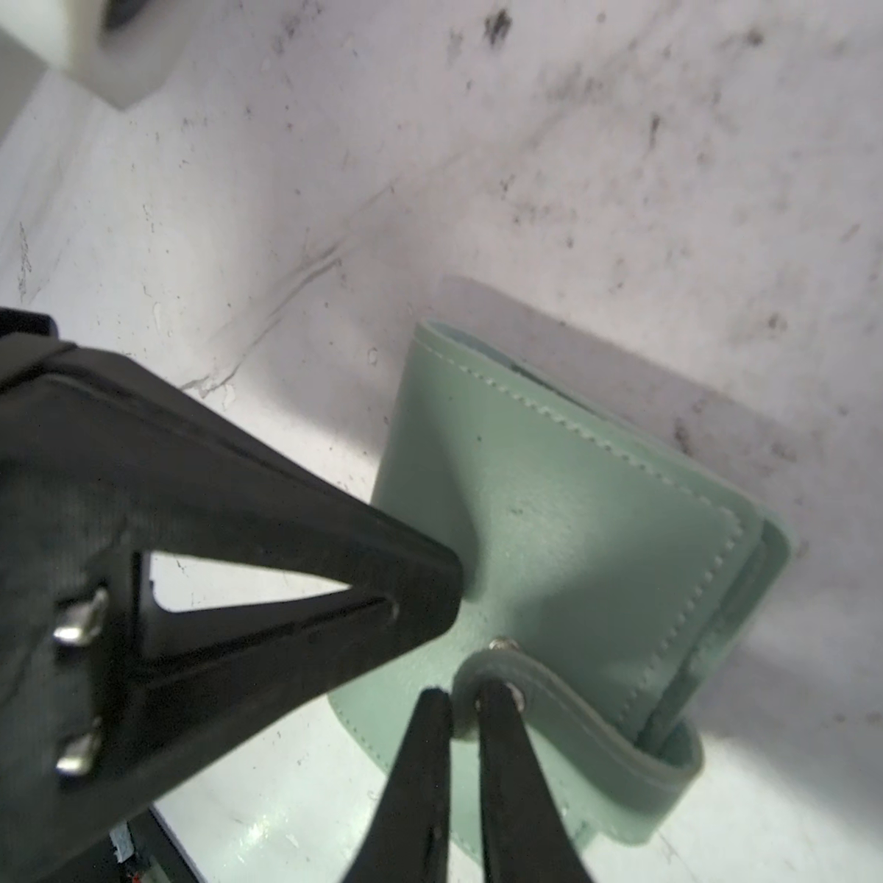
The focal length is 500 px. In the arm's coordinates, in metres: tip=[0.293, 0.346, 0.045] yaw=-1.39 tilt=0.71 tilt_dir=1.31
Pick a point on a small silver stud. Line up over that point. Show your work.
Small silver stud: pixel (497, 645)
Going straight down, the gripper lands at: (530, 645)
Offset right in the picture ≈ -0.001 m
Offset up in the picture ≈ 0.007 m
Picture right, in the arm's axes = (cos(yaw), sin(yaw)) = (cos(-1.39), sin(-1.39)) = (0.180, -0.984)
Picture up, in the arm's axes = (-sin(yaw), cos(yaw)) = (0.984, 0.180)
Move = offset right × picture right + offset up × picture up = -0.001 × (0.180, -0.984) + 0.007 × (0.984, 0.180) = (0.007, 0.002) m
New position = tip + move = (0.293, 0.346) + (0.007, 0.002) = (0.300, 0.348) m
Distance to move = √(0.007² + 0.002²) = 0.007 m
Lined up already (within 0.02 m)? 0.007 < 0.02, so yes
